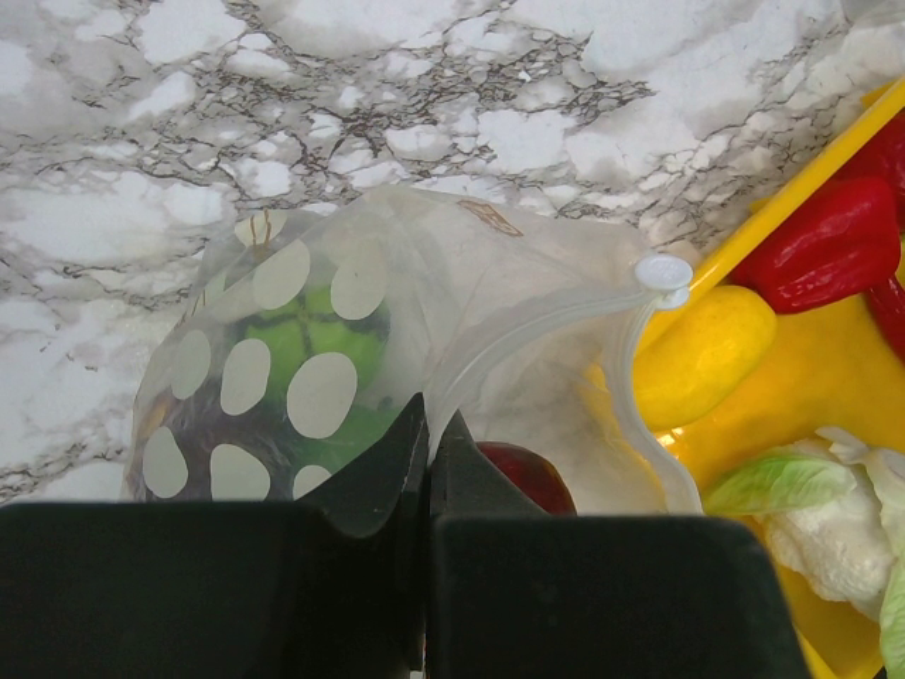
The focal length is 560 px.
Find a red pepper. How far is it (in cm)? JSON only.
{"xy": [835, 251], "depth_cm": 32.1}
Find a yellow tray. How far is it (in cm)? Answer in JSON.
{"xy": [830, 371], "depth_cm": 38.6}
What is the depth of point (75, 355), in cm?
29.8
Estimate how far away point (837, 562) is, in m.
0.294
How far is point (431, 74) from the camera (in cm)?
34.1
